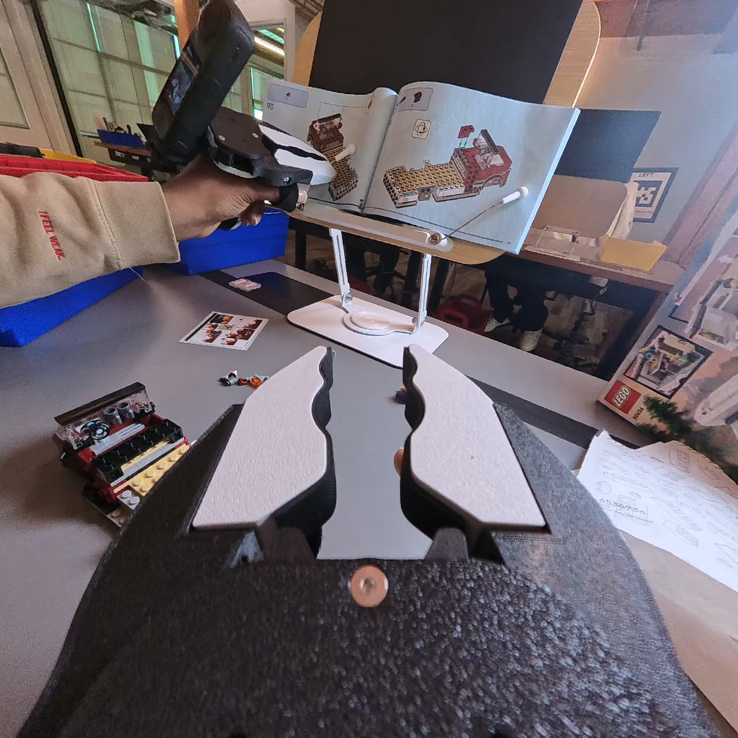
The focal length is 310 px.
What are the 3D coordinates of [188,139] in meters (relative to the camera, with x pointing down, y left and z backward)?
(-0.197, 0.155, -0.266)

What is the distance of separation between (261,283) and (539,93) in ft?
1.608

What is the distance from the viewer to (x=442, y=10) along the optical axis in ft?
1.021

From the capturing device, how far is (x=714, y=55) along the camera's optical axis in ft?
10.250

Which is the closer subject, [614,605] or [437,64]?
[614,605]

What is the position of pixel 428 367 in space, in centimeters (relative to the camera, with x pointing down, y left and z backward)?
(0.0, -2.1, -11.1)

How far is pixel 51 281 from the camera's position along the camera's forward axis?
0.872ft

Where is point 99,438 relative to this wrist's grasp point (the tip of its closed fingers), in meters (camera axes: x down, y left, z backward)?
(0.054, 0.178, -0.060)

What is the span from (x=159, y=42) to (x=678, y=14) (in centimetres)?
687.2

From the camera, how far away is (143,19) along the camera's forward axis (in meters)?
4.770

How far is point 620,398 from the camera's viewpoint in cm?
37.2

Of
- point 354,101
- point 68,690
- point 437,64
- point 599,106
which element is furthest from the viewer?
point 599,106

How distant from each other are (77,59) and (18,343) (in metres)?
7.325

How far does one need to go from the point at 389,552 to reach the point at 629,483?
191 mm

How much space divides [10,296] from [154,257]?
11.0 centimetres

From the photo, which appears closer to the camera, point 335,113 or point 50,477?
point 50,477

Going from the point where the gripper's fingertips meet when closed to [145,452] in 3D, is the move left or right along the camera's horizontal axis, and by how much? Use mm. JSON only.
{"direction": "left", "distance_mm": 145}

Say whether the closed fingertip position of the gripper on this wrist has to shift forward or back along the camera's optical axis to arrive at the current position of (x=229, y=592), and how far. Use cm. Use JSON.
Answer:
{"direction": "back", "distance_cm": 9.5}

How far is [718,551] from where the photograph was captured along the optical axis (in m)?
0.183

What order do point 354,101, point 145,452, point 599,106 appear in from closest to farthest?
point 145,452 → point 354,101 → point 599,106

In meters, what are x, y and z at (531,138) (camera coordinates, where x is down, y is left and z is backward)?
(-0.217, -0.153, -0.291)

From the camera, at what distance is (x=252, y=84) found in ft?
15.838

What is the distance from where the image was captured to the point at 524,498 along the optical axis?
0.067 metres

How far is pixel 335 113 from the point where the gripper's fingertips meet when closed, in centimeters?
38.4

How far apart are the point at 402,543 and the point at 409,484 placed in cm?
16.6

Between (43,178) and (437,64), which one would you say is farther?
(437,64)

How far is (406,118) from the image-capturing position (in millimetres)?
321
